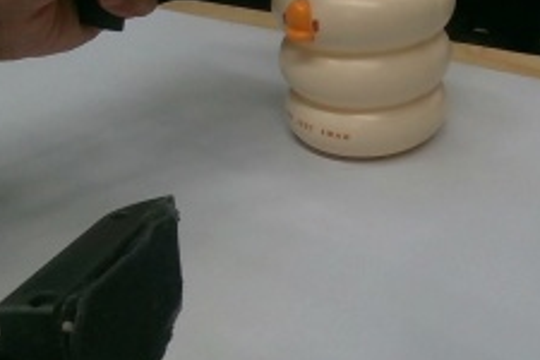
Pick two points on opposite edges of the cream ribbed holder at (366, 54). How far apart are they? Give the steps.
Physical size: about 9.6 cm
Opposite edges: (279, 56), (450, 56)
Size in the image = 450 - 279 = 171 px
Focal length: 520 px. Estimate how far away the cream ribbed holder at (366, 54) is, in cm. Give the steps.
Depth = focal length * physical size / size in the image = 520 * 9.6 / 171 = 29.2 cm
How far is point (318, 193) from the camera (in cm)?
28.8
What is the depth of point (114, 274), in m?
0.070
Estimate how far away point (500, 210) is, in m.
0.267
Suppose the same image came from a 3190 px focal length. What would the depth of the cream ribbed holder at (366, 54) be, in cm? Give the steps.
Depth = focal length * physical size / size in the image = 3190 * 9.6 / 171 = 179.1 cm
